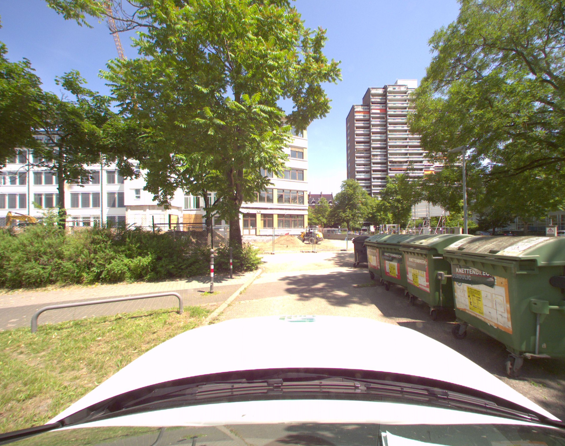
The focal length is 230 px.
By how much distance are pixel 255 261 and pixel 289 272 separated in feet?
4.63

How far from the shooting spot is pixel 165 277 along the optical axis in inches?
302

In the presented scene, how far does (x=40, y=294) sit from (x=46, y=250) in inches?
58.0

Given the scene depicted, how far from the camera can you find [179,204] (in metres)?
41.4

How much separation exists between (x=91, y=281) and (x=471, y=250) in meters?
9.36

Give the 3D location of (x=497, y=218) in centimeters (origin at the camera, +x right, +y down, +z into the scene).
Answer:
(3872, -83, 3896)

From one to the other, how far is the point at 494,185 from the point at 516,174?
3835 mm

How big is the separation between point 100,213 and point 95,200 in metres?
2.53

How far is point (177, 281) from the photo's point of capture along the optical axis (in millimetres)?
7340

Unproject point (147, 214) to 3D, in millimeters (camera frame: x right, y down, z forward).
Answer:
(-21847, -1320, 38493)

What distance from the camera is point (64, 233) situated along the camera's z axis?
8.13 metres

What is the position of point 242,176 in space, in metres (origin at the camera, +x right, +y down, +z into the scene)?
(-1.70, -1.97, 10.00)

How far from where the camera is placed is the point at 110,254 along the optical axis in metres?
7.31

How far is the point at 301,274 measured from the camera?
860 cm

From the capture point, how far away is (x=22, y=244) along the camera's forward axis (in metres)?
6.88

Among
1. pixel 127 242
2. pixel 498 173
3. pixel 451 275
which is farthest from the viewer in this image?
pixel 498 173

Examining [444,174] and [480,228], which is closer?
[444,174]

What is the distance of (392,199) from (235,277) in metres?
35.9

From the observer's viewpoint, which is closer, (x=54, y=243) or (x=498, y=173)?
(x=54, y=243)

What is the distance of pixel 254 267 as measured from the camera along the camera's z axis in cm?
905

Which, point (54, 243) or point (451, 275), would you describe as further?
point (54, 243)

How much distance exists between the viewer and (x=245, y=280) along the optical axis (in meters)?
7.24

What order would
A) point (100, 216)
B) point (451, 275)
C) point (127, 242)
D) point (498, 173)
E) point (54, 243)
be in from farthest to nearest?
1. point (100, 216)
2. point (498, 173)
3. point (127, 242)
4. point (54, 243)
5. point (451, 275)
